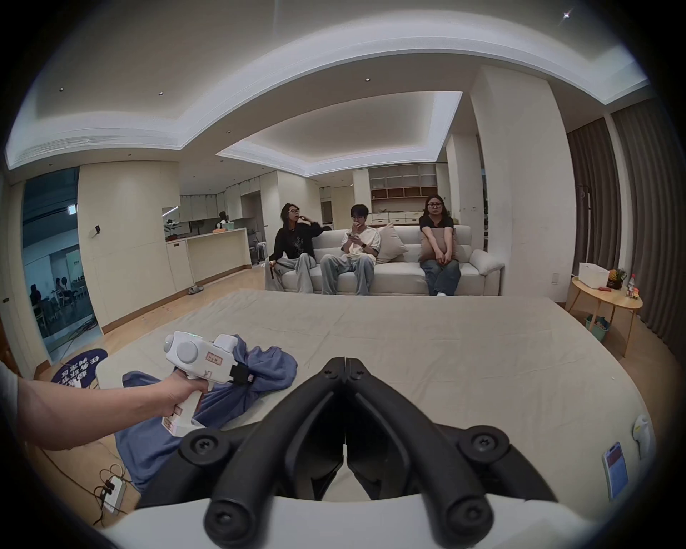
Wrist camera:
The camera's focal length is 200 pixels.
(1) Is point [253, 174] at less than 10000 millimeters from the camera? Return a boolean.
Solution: true
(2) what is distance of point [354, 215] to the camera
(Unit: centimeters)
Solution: 227.8 centimeters
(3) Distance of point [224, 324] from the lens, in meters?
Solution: 0.834 meters
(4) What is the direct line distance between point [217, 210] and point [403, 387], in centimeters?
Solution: 730.9 centimeters
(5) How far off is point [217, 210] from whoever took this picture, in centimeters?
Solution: 578.0 centimeters
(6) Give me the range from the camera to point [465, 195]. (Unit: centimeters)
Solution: 296.4 centimeters
